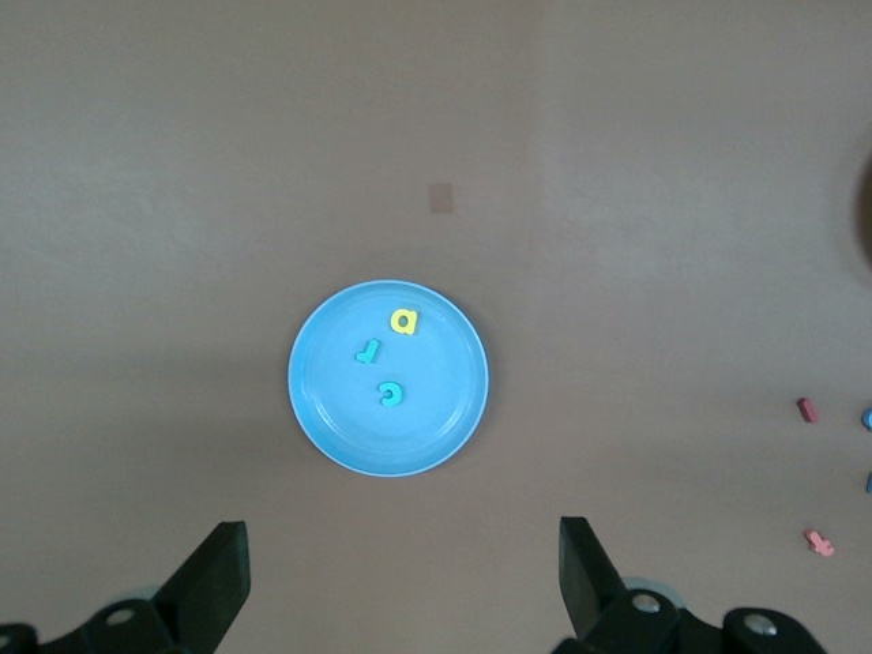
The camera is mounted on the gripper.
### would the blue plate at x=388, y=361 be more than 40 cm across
no

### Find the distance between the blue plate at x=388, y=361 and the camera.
Approximately 540 mm.

